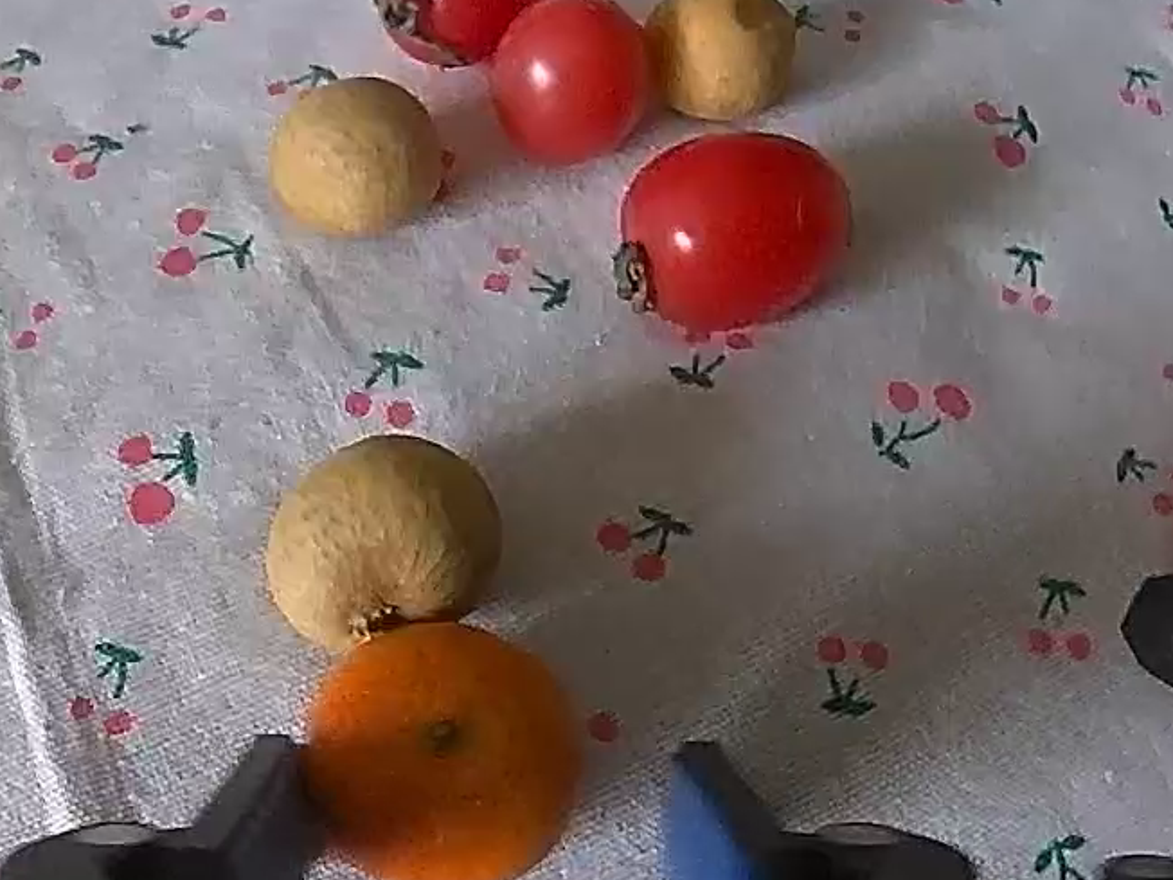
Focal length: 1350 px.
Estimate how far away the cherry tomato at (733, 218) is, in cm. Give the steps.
Actual size: about 2.8 cm
Opposite edges: (733, 132), (733, 328)
Size in pixels = 328 - 132 = 196 px
Distance from the camera = focal length * actual size / size in pixels = 1350 * 2.8 / 196 = 19.3 cm
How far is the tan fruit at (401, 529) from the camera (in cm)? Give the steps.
Actual size: about 2.9 cm
Opposite edges: (265, 570), (493, 502)
Size in pixels = sqrt((493 - 265)^2 + (570 - 502)^2) = 238 px
Distance from the camera = focal length * actual size / size in pixels = 1350 * 2.9 / 238 = 16.4 cm
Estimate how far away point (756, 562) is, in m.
0.179
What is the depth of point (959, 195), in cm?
21.3
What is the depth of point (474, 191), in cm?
21.1
